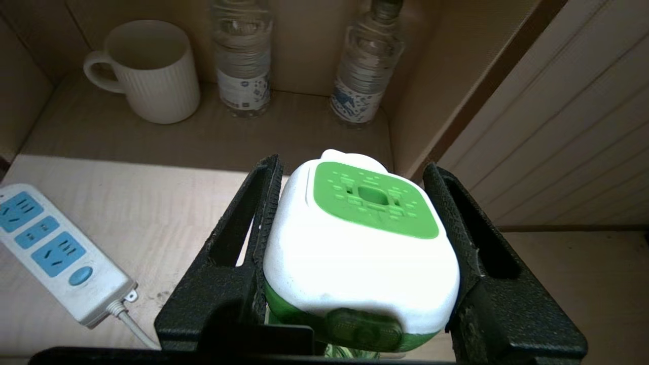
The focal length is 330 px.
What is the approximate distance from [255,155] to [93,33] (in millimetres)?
257

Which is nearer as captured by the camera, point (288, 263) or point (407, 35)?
point (288, 263)

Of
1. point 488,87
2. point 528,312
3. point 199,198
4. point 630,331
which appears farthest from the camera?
point 630,331

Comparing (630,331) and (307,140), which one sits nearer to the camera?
(307,140)

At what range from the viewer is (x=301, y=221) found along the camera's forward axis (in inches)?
3.06

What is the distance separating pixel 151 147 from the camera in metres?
0.41

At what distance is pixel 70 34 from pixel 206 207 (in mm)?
288

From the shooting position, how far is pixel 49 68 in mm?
420

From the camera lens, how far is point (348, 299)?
0.236ft

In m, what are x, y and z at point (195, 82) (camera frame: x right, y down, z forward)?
(-0.168, -0.131, 0.417)

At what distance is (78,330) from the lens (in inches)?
11.97

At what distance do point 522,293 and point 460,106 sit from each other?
0.25m

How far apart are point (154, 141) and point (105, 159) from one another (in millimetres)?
58

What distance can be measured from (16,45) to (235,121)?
254 mm

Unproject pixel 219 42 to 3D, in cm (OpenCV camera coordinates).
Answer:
(-11.7, -15.5, 35.5)

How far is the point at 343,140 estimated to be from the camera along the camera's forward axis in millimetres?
464

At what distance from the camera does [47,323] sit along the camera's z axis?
30.3cm

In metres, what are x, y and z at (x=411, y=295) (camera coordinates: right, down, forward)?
(0.019, 0.025, 0.073)

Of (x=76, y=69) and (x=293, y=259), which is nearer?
(x=293, y=259)

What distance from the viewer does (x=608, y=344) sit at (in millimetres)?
1141

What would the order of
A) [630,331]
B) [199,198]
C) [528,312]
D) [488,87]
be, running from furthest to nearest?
[630,331], [199,198], [488,87], [528,312]

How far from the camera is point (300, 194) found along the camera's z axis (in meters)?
0.09
